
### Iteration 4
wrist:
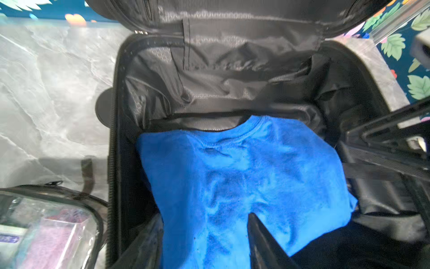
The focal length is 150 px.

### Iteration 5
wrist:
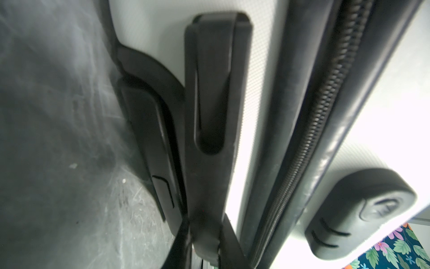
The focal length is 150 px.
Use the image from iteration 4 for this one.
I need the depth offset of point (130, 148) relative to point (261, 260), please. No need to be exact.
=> 4 inches.
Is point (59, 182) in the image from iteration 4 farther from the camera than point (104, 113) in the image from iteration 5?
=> Yes.
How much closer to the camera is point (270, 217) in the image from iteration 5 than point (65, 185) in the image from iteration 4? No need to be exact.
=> 5 inches.
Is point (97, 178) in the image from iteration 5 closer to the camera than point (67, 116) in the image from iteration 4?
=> Yes.
